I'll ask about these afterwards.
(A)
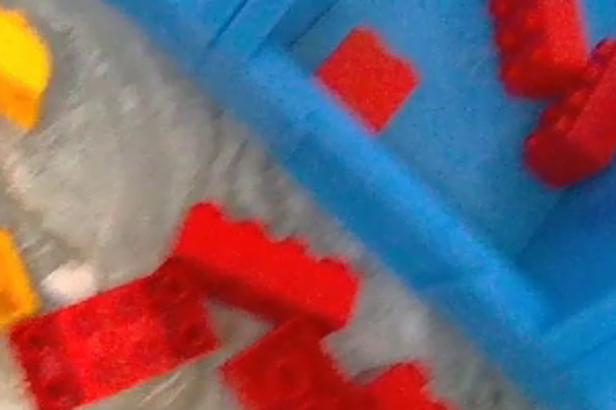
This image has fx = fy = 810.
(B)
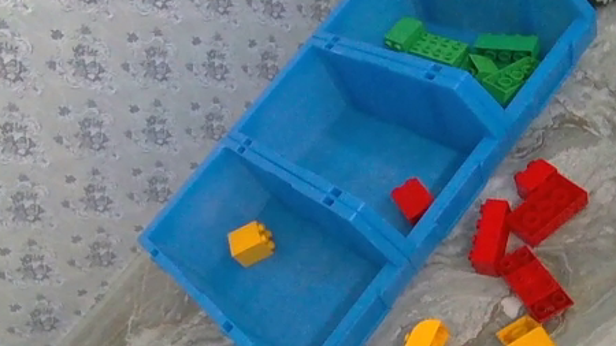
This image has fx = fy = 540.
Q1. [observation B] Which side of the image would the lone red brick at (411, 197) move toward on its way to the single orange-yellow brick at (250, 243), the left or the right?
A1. left

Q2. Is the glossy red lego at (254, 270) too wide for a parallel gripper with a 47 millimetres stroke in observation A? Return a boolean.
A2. false

